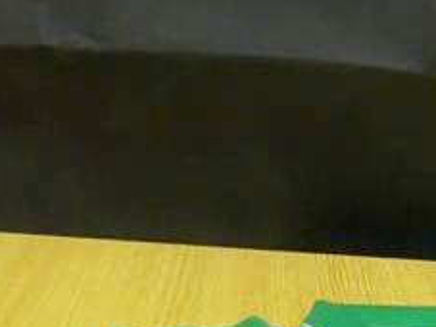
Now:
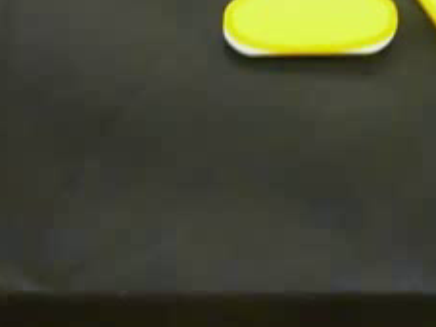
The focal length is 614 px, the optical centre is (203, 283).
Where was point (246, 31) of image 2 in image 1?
out of view
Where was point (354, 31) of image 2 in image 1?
out of view
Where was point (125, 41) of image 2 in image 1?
out of view
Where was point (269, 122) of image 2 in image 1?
out of view
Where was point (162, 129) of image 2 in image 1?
out of view
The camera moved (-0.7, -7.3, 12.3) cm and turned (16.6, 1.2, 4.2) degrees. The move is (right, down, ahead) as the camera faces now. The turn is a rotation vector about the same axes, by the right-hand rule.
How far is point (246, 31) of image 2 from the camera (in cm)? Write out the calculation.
In image 1: out of view, so can't triangulate
Depth by eye ≈ 35.6 cm
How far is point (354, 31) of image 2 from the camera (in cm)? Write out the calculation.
In image 1: out of view, so can't triangulate
Depth by eye ≈ 35.0 cm
